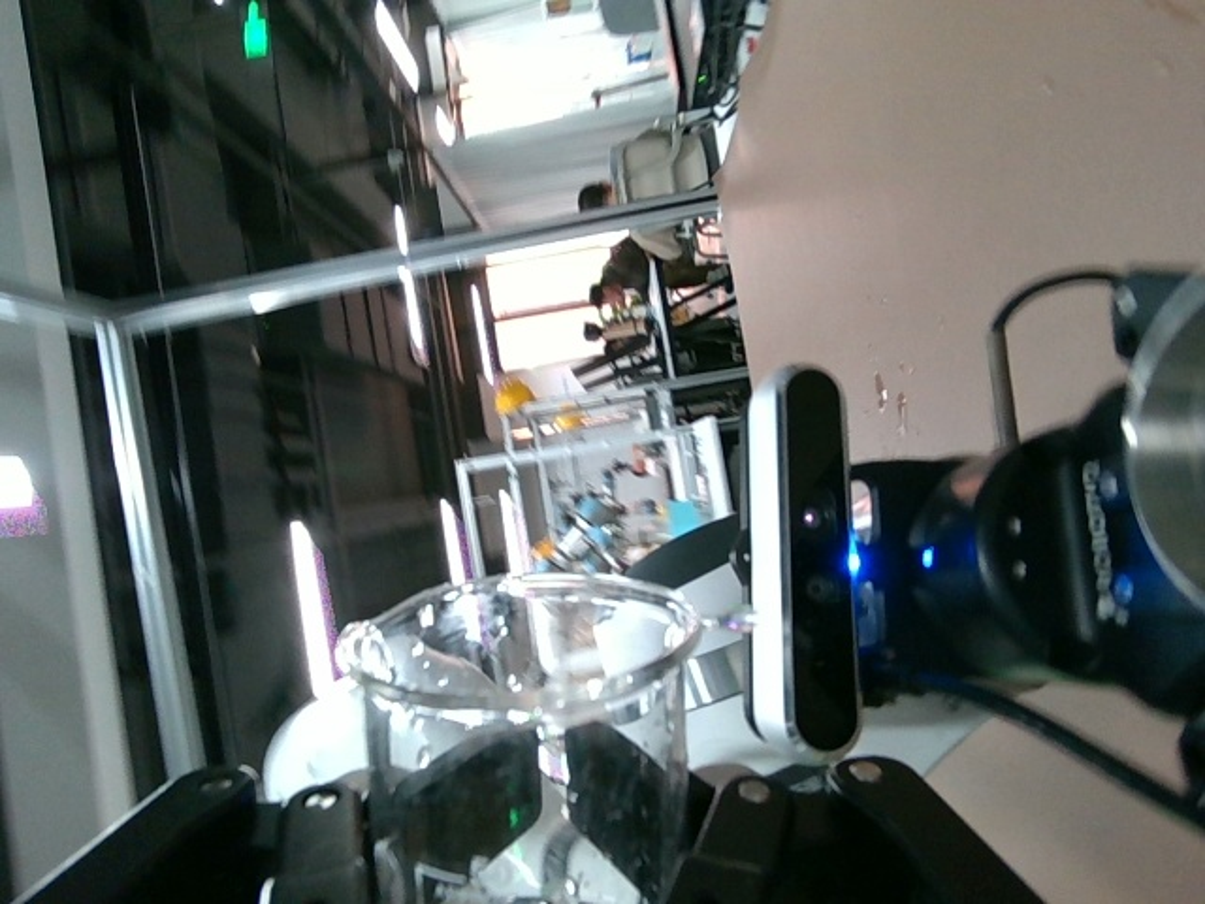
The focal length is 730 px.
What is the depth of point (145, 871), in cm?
8.5
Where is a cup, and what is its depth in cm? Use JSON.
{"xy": [524, 714], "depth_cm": 9.9}
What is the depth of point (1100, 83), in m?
0.308
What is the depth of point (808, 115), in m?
0.713
